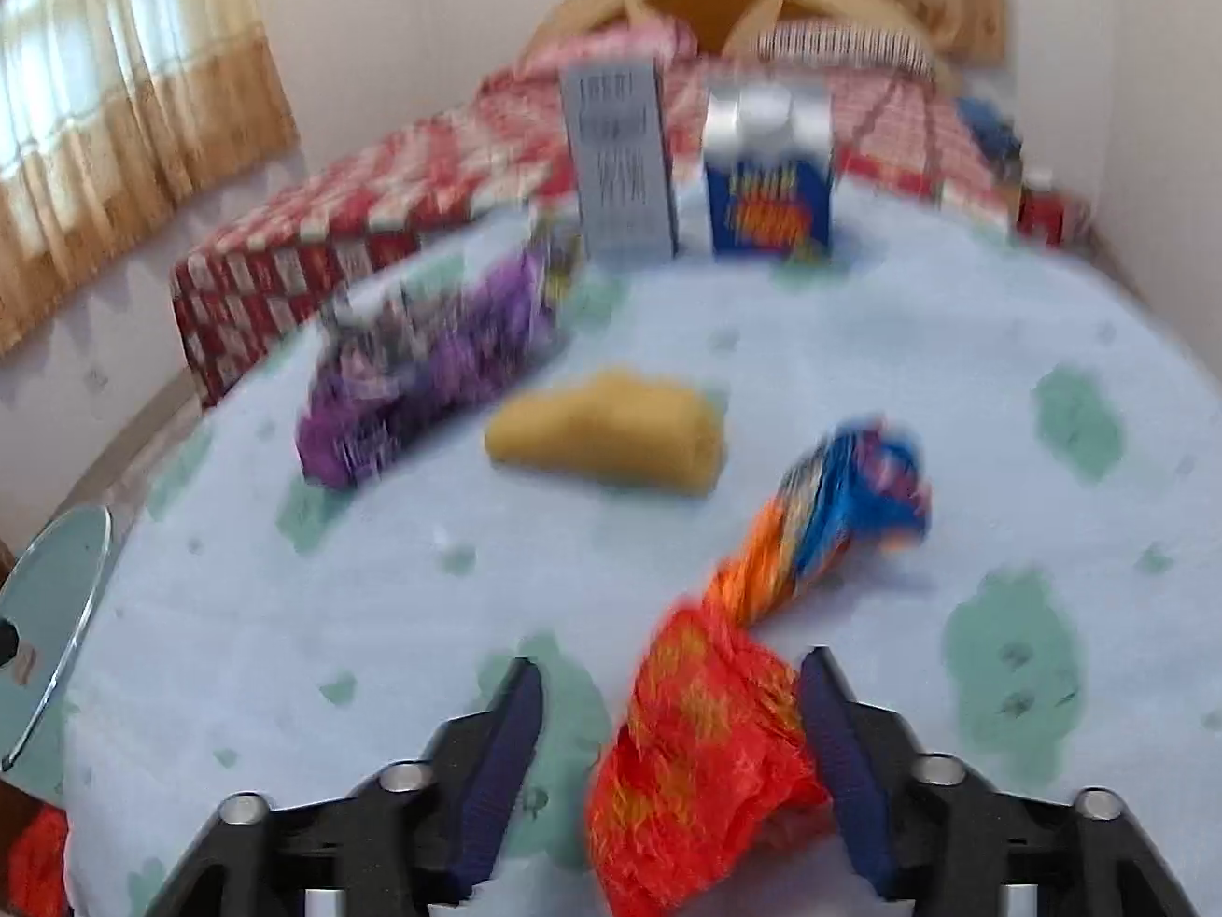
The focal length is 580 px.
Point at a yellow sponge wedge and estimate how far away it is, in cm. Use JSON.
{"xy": [623, 428], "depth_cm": 18.7}
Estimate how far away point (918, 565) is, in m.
0.166
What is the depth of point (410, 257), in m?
0.644
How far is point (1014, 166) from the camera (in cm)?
147.2
